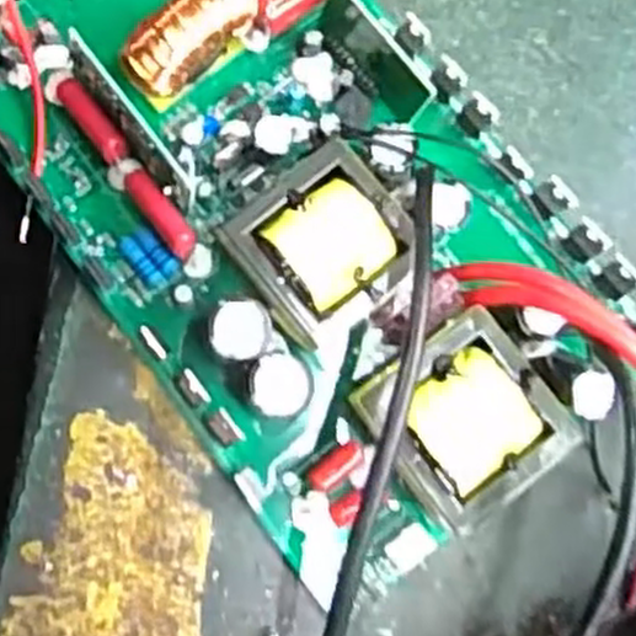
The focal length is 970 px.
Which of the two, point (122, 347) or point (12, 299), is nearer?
point (122, 347)

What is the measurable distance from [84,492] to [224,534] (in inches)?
1.67

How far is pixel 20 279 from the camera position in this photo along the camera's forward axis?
393mm

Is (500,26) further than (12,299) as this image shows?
No

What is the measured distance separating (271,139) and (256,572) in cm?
12.5

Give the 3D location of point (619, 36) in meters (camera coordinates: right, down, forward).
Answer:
(0.099, -0.094, 0.325)

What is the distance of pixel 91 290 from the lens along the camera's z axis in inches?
11.52

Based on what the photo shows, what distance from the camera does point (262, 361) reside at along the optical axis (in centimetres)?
26.5

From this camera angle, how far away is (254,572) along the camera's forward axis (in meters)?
0.293

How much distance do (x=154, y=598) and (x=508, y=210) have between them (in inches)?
6.14

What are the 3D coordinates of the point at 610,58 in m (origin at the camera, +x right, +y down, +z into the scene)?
(0.096, -0.086, 0.324)

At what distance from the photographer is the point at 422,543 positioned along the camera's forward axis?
0.293 m

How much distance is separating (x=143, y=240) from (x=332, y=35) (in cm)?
9.0

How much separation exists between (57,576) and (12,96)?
0.144 metres

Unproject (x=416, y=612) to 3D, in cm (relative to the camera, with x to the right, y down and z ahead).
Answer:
(2.6, 8.2, 29.9)

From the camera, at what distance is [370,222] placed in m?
0.271

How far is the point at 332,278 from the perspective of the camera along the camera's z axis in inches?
10.58

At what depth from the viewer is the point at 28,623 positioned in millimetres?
280

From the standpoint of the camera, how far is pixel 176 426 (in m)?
0.294

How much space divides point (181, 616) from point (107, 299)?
9.2 cm
